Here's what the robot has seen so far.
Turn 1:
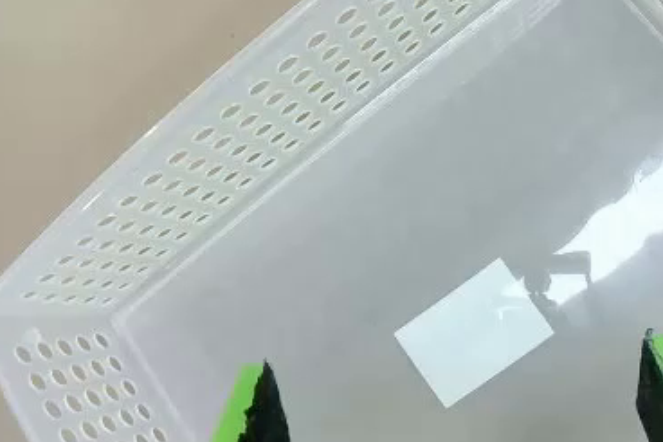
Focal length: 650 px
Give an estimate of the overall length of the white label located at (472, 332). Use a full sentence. In real life, the white label located at (472, 332) is about 5.2 cm long.
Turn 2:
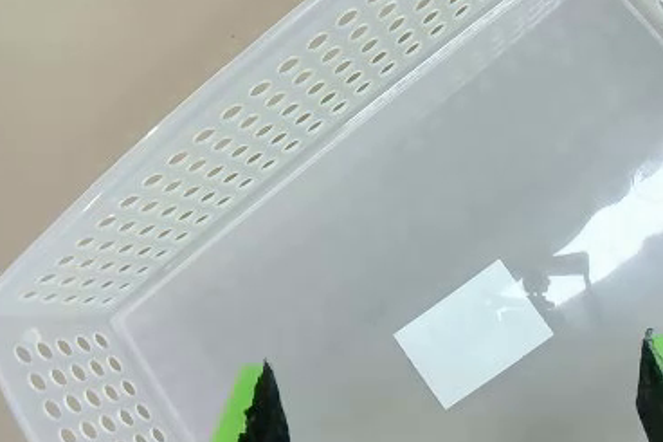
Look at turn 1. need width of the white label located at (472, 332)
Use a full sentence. The physical width of the white label located at (472, 332) comes out to 3.7 cm.
